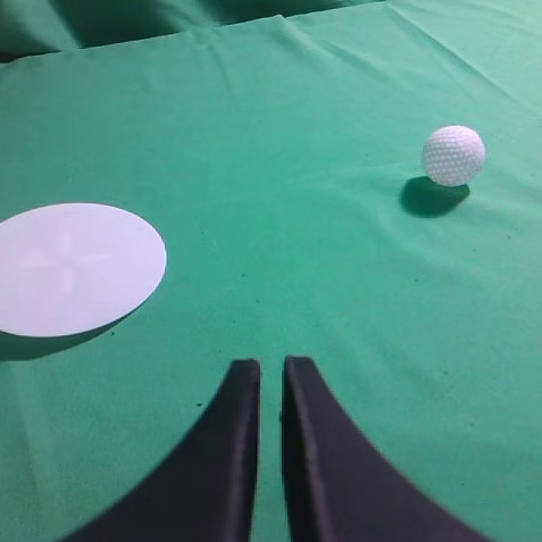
1. What's the spatial distance between the ball @ (x=452, y=155) and the empty plate @ (x=61, y=267)? Tell me briefly.
Straight line: 10.0 in.
2. For my lab report, what is the width of the ball? Answer in a sentence.
I'd put it at 1.5 in.
